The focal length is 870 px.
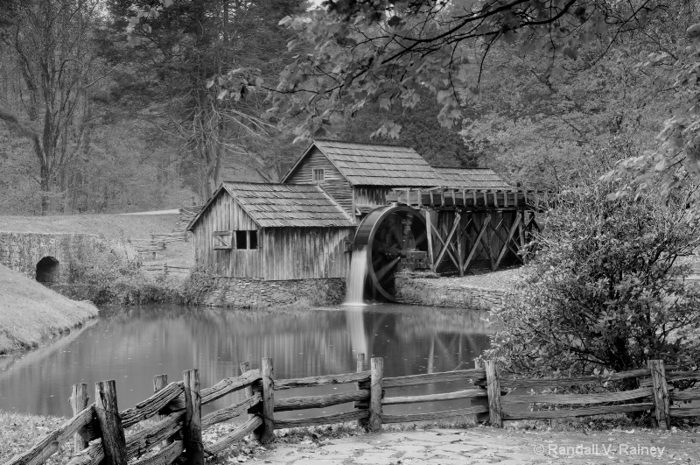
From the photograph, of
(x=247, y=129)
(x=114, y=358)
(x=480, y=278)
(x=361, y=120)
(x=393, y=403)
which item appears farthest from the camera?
(x=361, y=120)

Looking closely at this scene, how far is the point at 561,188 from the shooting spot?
12234 mm

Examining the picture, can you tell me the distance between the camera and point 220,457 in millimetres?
7883

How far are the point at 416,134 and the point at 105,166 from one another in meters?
19.4

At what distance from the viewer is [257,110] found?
132ft

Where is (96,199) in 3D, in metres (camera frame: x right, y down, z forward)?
(-16.09, -2.11, 55.28)

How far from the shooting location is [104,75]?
4100 centimetres

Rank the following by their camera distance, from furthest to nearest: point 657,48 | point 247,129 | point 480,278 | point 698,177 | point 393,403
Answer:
point 247,129 > point 480,278 > point 657,48 > point 393,403 > point 698,177

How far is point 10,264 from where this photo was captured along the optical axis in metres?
30.9

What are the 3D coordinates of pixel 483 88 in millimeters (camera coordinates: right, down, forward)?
(5331, -5768, 34781)

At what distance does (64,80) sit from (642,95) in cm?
2908

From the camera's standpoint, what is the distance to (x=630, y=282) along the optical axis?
408 inches

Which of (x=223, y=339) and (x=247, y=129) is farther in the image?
(x=247, y=129)

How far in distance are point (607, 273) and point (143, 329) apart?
15.7 metres

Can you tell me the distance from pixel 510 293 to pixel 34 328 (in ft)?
45.7

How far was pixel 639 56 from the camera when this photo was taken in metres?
23.9

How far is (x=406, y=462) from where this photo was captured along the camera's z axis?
771cm

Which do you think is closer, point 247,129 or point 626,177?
point 626,177

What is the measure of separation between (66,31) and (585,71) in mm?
26366

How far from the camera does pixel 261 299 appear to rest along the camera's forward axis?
28906mm

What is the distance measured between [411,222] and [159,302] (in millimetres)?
9528

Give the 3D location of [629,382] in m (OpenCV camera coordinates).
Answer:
(3.43, 1.84, 10.70)
